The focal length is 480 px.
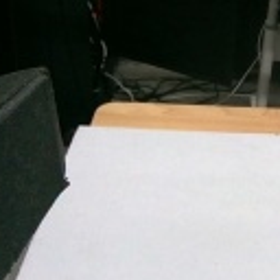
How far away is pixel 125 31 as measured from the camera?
2255mm

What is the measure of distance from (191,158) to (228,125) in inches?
3.92

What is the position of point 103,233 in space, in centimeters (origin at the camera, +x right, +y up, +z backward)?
(-2.3, -6.7, -36.4)

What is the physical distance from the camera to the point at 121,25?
2.246 metres

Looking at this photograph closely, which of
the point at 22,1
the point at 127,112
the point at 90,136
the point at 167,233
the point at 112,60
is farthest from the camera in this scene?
the point at 112,60

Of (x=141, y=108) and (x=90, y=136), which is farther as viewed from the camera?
(x=141, y=108)

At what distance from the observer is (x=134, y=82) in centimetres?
231.8

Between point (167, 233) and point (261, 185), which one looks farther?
point (261, 185)

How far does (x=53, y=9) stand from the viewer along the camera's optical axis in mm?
1547

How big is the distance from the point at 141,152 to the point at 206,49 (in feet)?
5.783

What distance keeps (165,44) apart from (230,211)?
1.900m

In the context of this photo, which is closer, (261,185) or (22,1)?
(261,185)

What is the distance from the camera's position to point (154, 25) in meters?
2.185

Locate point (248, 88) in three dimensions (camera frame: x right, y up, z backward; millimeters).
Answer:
(499, 236, -2141)

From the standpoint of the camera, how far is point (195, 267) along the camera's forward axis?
1.078ft

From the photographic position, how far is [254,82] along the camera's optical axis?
2196 mm

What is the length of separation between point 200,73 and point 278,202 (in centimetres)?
186.6

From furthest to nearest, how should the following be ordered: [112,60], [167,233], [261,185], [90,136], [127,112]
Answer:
[112,60], [127,112], [90,136], [261,185], [167,233]

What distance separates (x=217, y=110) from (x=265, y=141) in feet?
0.334

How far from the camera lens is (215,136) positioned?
0.483 meters

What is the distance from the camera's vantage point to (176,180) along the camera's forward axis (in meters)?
0.418

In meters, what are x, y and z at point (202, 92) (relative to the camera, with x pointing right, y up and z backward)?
(0.280, 0.209, -2.106)

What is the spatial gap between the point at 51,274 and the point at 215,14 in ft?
6.147
